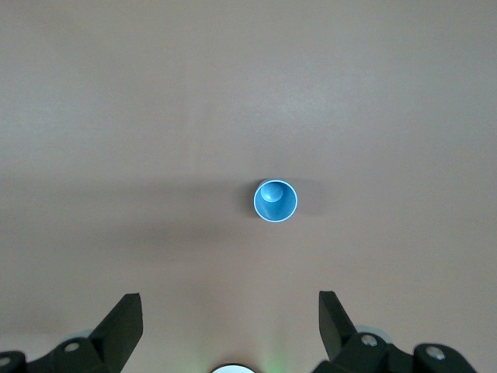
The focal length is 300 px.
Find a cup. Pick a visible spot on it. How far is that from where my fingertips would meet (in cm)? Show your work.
Where the fingertips would meet: pixel (230, 297), depth ≈ 16.4 cm
Cup: pixel (275, 197), depth ≈ 64.0 cm
Ahead = object depth - fingertip depth = 64.0 - 16.4 = 47.6 cm
Right of the fingertips ≈ 6.3 cm
Down from the fingertips ≈ -3.8 cm
Total distance = √(ahead² + right² + down²) = √(47.6² + 6.3² + (-3.8)²) = 48.2 cm
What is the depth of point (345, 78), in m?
0.604
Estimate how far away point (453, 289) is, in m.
0.678
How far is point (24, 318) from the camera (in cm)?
70.8
